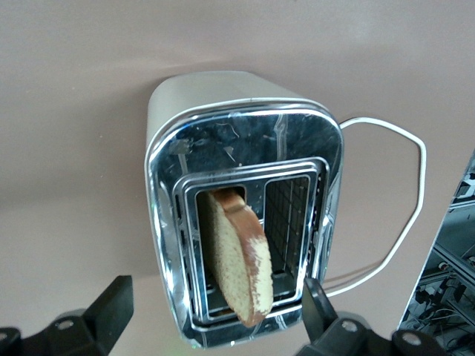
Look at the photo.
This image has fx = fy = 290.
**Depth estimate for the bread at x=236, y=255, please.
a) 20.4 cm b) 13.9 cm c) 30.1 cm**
a

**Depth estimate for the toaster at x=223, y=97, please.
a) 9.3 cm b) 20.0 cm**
b

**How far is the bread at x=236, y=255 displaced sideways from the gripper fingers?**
0.9 cm right

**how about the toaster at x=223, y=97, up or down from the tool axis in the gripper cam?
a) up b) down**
a

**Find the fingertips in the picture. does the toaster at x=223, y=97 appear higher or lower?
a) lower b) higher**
b

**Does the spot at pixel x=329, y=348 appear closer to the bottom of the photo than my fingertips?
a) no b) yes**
b

